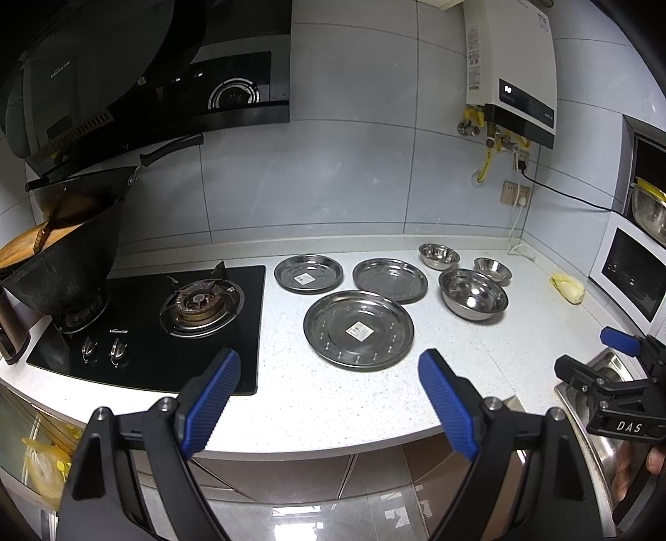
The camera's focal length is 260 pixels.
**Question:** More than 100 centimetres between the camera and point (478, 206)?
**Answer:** Nope.

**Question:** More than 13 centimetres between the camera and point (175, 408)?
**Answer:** Nope.

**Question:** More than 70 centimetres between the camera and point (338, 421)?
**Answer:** Nope.

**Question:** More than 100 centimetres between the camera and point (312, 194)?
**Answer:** Nope.

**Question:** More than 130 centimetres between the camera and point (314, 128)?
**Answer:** Nope.

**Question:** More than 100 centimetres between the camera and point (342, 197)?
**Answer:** Nope.

